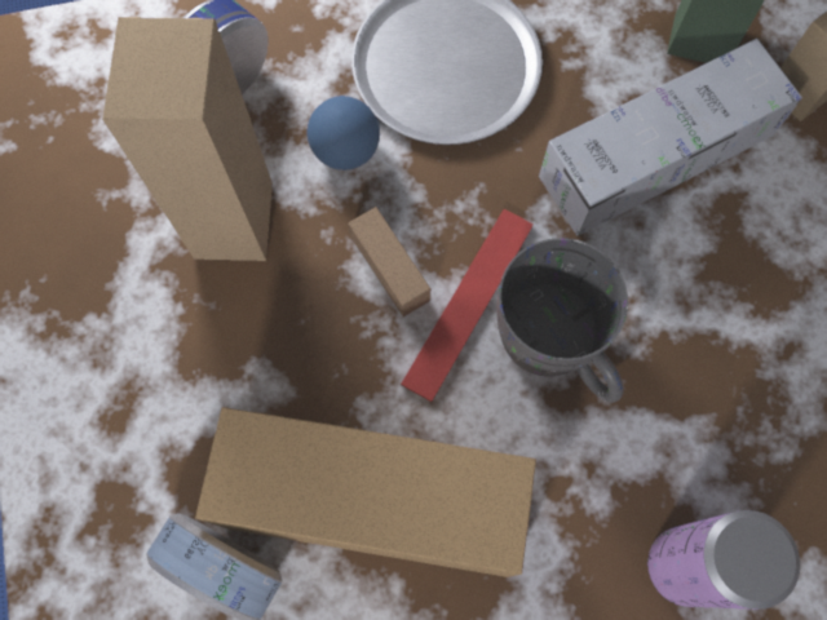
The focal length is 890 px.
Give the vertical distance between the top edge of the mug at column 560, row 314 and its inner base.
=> 7 centimetres
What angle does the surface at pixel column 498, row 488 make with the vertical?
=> 90 deg
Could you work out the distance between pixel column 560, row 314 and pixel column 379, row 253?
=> 14 centimetres
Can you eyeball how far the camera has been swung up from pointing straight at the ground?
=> 18 deg
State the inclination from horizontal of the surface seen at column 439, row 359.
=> 0 deg
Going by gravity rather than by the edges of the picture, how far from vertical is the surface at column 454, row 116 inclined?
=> 90 deg
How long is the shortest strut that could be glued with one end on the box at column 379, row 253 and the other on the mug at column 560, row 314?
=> 5 centimetres
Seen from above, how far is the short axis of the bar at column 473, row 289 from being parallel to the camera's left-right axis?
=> 30 deg
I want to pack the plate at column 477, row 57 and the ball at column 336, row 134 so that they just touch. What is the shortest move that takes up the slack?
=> 1 centimetre
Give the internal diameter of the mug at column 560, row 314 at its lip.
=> 8 centimetres
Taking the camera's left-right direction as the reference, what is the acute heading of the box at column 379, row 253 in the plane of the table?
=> 58 deg
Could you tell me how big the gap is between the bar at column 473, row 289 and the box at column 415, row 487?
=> 4 centimetres
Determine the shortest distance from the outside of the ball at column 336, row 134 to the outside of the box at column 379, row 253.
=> 4 centimetres
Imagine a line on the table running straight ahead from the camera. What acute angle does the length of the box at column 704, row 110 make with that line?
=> 62 deg
